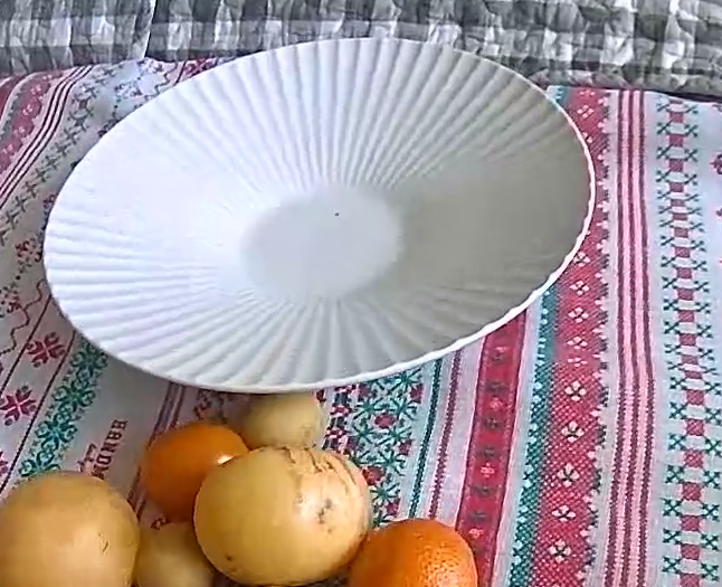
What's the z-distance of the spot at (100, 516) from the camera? Approx. 232 millimeters.
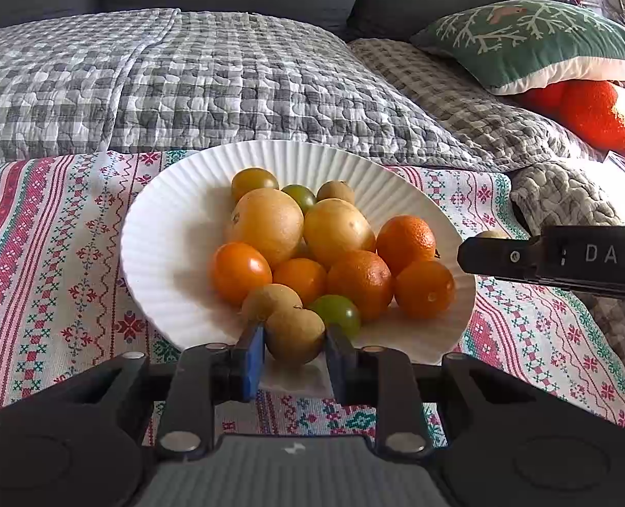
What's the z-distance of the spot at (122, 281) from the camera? Approx. 206 millimeters.
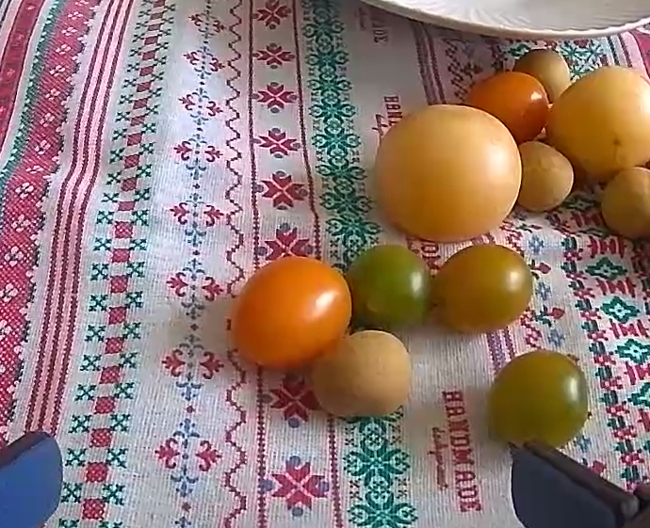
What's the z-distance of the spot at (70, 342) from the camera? Approx. 215 millimeters.
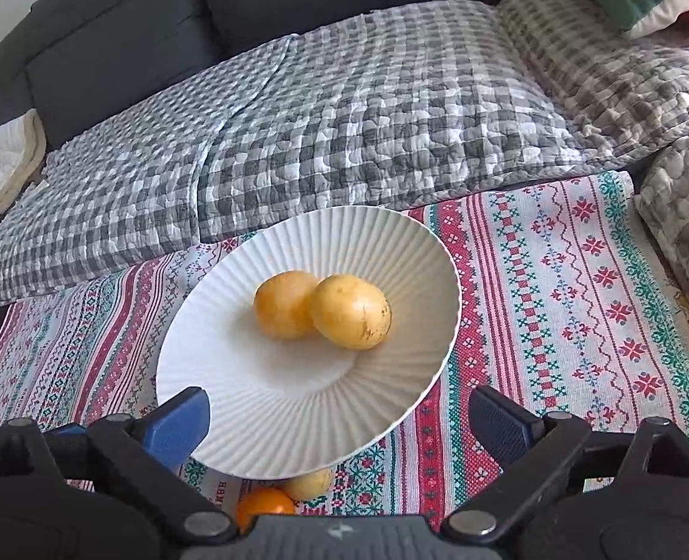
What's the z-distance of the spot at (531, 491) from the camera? Approx. 62 millimeters.
